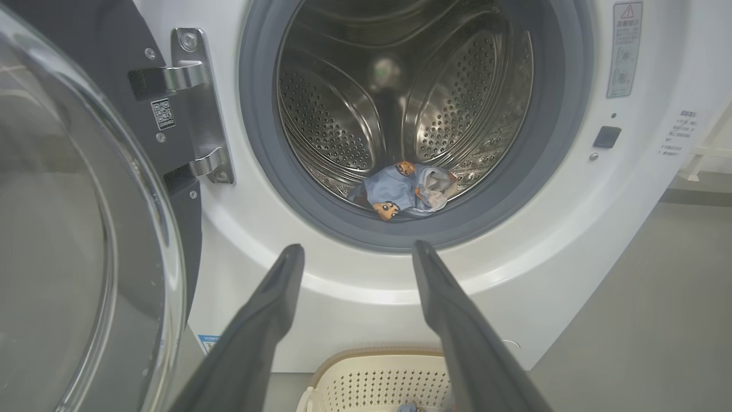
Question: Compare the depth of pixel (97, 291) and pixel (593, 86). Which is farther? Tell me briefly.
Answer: Of pixel (97, 291) and pixel (593, 86), the one with the larger depth is pixel (593, 86).

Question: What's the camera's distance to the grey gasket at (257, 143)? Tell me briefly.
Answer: The grey gasket at (257, 143) sits 26.6 centimetres from the camera.

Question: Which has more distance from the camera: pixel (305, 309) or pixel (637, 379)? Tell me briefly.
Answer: Measured from the camera, the farther of pixel (637, 379) and pixel (305, 309) is pixel (637, 379).

